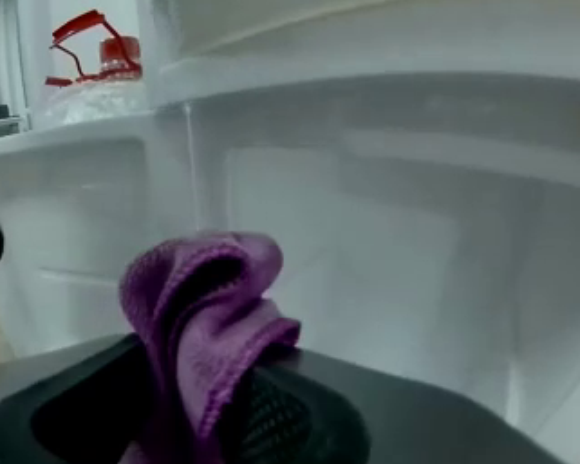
Assess if pixel column 223, row 298 is at a larger distance from the camera than pixel column 65, row 31. No
Tell me the depth offset from pixel column 141, row 331 to pixel column 179, row 139. A rough figure will do. Estimated 82 millimeters.
Which of pixel column 62, row 76 and the cloth @ column 203, row 324 is at the greater distance from the camera? Looks like pixel column 62, row 76.
How far is pixel column 197, row 369 from where the picture was taken? A rough figure will do. About 78 millimeters from the camera.
Need depth of pixel column 172, row 387 from the camera. A rough figure will do. Approximately 90 millimeters.
I'd like to know the distance between the cloth @ column 203, row 324 and pixel column 223, row 298. A rough figure will do. Roughly 10 millimeters in a straight line.
So how far is pixel column 141, row 331 from pixel column 172, row 387? A rough figure will do. 24 millimeters
